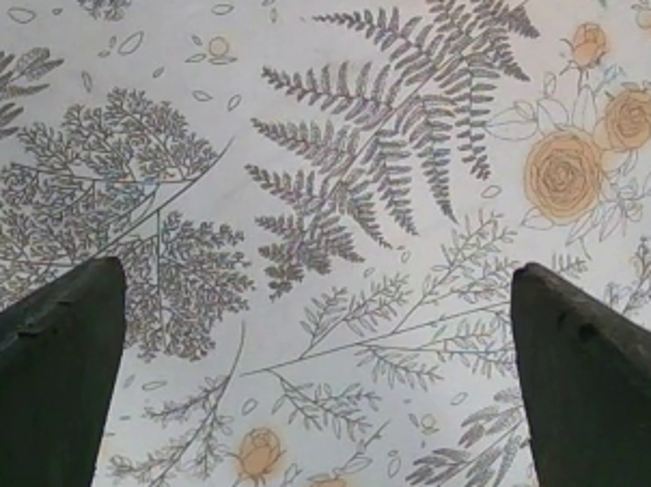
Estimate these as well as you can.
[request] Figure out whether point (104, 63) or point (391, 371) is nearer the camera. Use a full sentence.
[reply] Comparing point (391, 371) with point (104, 63), the nearer to the camera is point (104, 63).
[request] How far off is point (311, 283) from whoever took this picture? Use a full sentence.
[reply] The distance from the camera to point (311, 283) comes out to 33.8 cm.
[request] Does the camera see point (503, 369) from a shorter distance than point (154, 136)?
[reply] No.
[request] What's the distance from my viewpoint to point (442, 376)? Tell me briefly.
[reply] Point (442, 376) lies at roughly 36.3 cm from the camera.
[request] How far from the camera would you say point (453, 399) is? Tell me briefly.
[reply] The depth of point (453, 399) is 36.7 cm.
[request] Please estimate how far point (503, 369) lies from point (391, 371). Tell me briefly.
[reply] The Euclidean distance from point (503, 369) to point (391, 371) measures 5.3 cm.
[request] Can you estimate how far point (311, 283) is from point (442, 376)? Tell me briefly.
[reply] The estimated distance from point (311, 283) to point (442, 376) is 7.3 cm.
